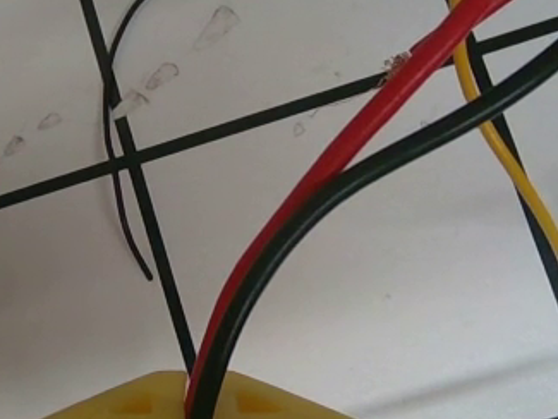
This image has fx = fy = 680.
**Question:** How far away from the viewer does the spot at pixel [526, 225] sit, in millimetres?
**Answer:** Close to 193 millimetres.

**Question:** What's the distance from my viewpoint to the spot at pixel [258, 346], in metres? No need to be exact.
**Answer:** About 0.19 metres.

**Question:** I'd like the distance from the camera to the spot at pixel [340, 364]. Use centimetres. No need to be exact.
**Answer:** It's 19 centimetres away.

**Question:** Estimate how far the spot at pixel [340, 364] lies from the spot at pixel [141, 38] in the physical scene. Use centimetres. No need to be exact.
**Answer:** 11 centimetres

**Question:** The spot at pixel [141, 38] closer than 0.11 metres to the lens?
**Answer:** No.

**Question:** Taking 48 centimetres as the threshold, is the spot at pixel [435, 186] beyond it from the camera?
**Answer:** No.

